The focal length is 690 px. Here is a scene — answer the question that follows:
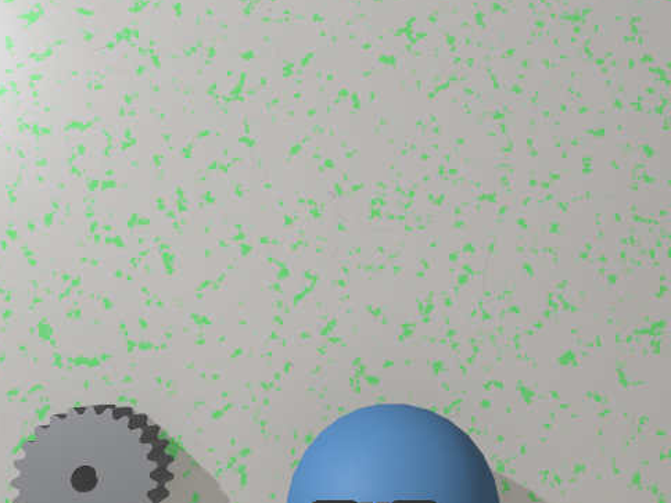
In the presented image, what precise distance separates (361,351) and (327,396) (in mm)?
18

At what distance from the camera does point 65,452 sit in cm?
19.5

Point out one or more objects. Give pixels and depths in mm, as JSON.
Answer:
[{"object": "gear", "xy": [71, 482], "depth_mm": 194}, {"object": "ball", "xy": [404, 469], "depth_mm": 160}]

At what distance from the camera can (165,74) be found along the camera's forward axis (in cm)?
23.8

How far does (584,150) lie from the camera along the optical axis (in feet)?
0.759

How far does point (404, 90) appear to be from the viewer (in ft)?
0.775

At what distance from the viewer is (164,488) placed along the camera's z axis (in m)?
0.210

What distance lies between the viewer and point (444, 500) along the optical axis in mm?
158

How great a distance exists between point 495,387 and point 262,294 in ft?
0.262

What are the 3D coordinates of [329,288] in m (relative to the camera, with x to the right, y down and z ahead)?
(-0.002, 0.012, 0.223)

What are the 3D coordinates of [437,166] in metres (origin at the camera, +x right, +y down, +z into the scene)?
(0.034, -0.028, 0.231)

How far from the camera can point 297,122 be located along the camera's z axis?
0.234 m

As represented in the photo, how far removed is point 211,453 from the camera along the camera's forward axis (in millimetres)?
213
